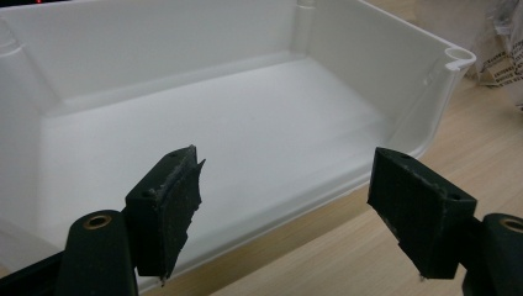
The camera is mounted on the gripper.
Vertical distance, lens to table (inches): 6.3
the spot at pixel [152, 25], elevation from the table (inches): 2.2
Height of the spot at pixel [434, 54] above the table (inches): 2.8
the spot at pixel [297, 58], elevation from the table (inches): 0.0
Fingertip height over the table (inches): 2.9
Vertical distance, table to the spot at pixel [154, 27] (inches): 2.1
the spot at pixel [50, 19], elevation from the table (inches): 2.8
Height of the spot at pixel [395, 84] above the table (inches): 1.4
